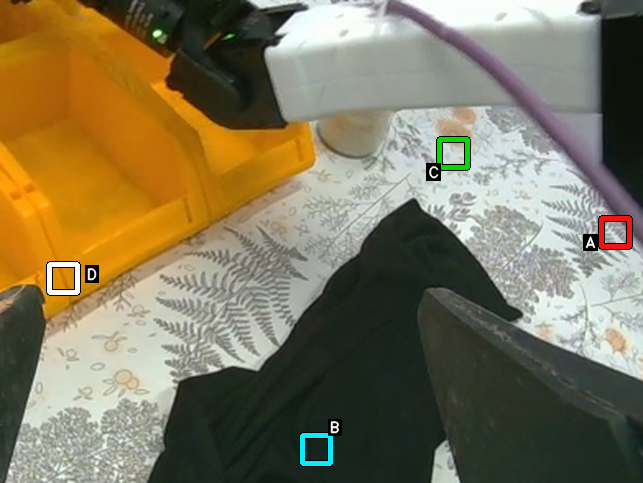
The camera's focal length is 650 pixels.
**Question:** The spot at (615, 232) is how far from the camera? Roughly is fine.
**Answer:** 67 centimetres

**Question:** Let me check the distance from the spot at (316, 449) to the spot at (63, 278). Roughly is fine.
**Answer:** 19 centimetres

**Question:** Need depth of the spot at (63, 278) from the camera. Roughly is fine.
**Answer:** 39 centimetres

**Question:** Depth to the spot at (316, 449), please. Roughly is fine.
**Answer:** 41 centimetres

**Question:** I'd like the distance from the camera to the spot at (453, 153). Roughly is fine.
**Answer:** 67 centimetres

